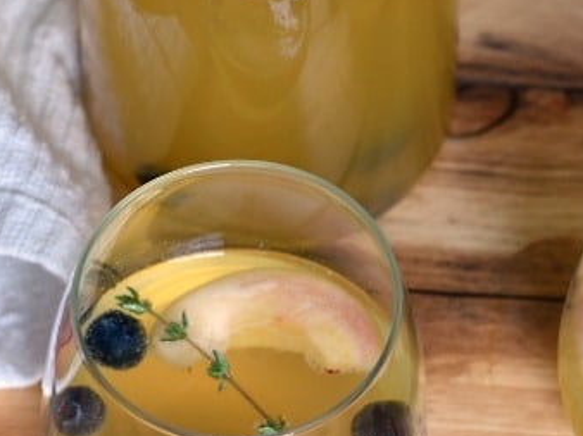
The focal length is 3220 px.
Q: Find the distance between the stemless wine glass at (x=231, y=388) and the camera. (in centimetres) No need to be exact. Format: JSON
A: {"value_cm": 80}
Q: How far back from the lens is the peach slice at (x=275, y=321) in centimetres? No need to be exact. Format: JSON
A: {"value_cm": 82}
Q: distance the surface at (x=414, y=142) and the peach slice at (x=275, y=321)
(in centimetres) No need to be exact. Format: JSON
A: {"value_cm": 11}
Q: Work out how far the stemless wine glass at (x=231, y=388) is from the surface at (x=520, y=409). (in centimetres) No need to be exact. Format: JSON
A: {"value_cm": 11}
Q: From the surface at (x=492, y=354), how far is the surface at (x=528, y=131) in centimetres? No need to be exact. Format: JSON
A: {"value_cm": 8}
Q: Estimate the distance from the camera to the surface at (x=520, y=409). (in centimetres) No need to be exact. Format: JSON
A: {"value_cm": 88}
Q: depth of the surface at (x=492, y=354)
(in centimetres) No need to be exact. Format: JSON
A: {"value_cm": 89}
